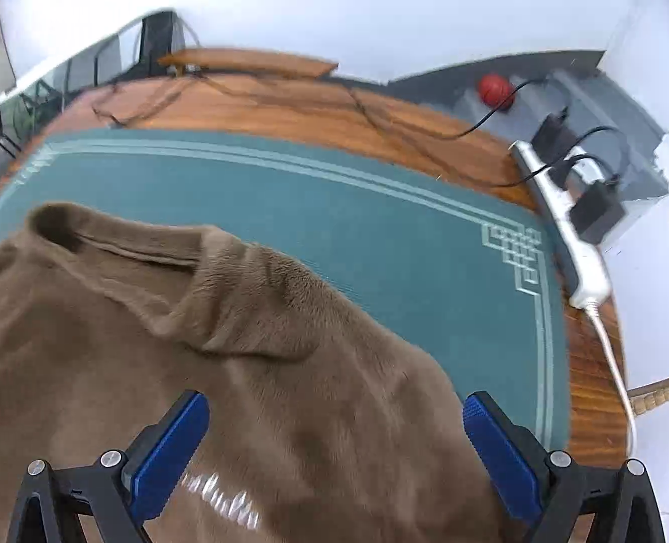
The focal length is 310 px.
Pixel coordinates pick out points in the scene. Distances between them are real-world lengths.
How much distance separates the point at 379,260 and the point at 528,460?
209 millimetres

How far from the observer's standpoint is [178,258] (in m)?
0.208

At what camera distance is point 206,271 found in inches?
7.36

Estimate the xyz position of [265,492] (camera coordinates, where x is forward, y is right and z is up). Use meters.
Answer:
(0.148, -0.042, -0.131)

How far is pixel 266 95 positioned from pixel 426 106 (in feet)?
4.777

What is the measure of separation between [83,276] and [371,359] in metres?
0.248

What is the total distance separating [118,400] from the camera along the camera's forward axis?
0.534 ft

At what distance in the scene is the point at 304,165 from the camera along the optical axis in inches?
12.40

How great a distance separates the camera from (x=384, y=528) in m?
0.137

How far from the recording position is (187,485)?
0.143m

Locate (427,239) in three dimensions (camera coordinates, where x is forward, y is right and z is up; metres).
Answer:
(0.280, 0.086, 0.031)

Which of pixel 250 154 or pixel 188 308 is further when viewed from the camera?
pixel 250 154

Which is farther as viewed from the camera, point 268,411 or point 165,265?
point 165,265

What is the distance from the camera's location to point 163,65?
123.2 centimetres

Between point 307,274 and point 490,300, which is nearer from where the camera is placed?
point 307,274

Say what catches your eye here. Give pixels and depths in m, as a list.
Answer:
- table (309, 111): 0.385 m

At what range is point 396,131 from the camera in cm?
37.9

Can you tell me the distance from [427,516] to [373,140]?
1.253 feet
